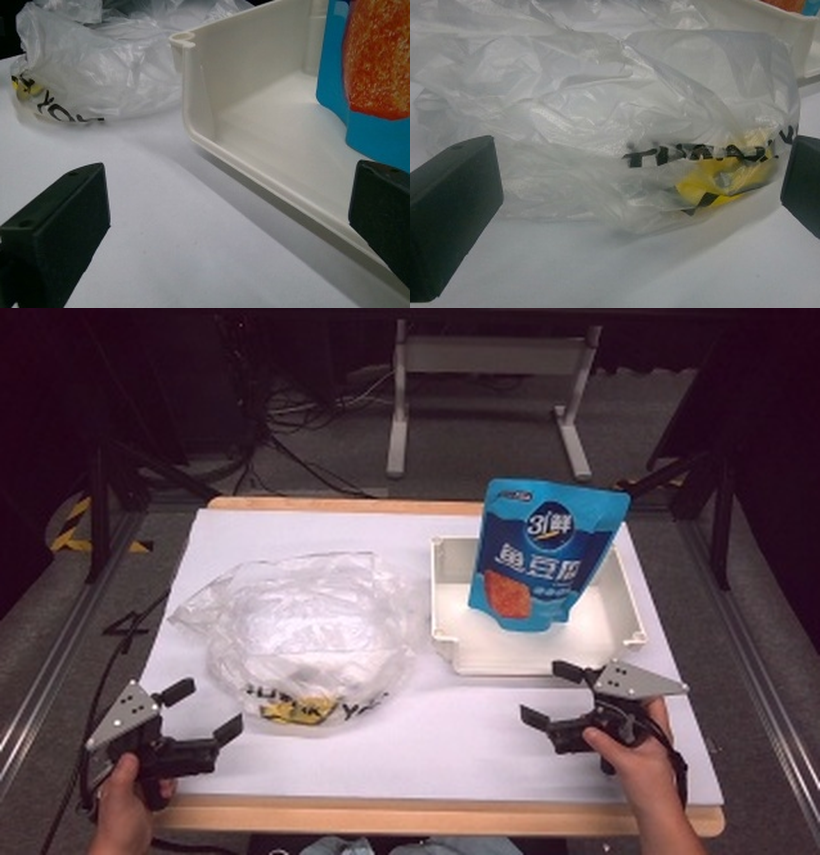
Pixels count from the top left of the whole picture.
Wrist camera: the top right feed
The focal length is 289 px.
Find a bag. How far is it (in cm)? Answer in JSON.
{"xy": [607, 125], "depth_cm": 14.2}
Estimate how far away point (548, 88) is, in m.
0.147
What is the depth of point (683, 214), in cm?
16.1
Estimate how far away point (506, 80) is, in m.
0.156
